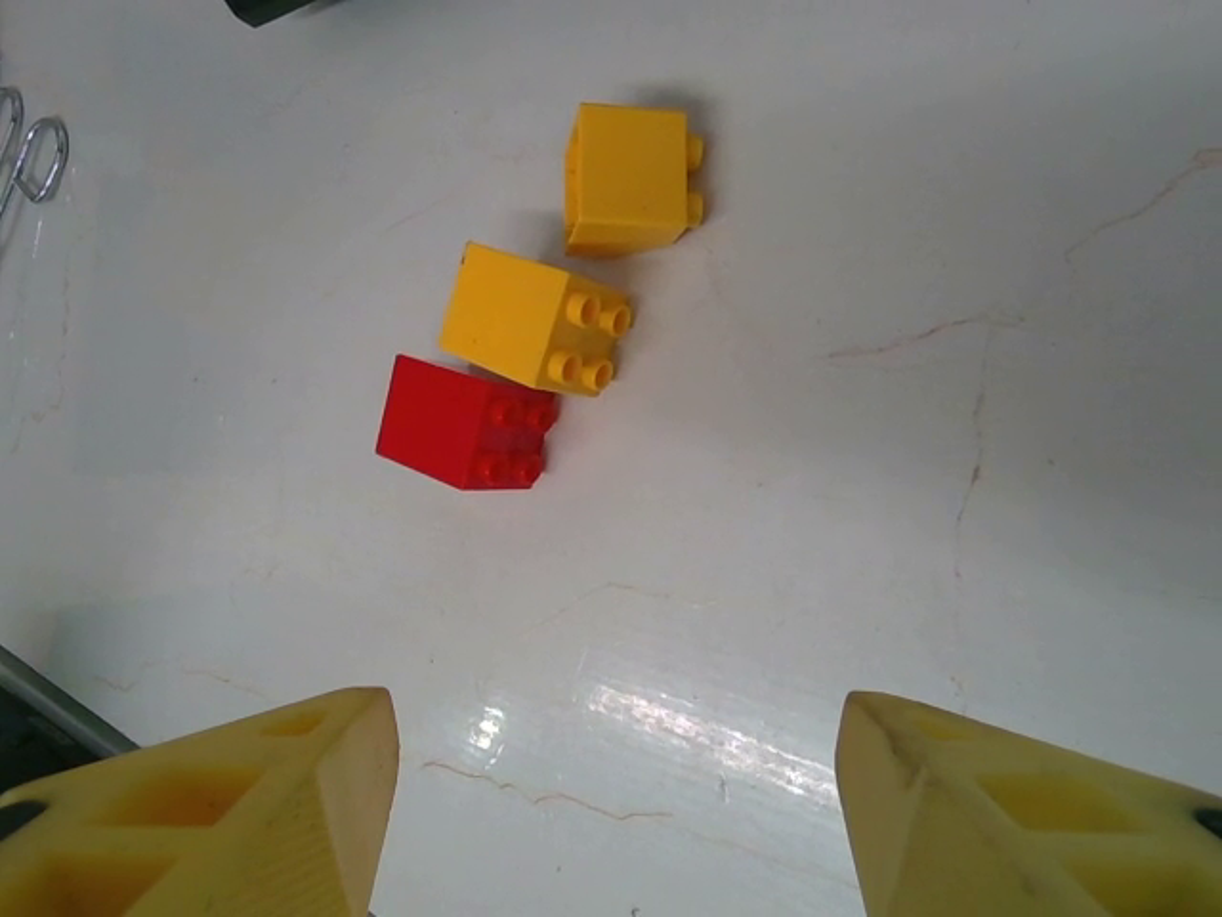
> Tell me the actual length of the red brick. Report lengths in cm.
5.0
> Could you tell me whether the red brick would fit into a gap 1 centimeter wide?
no
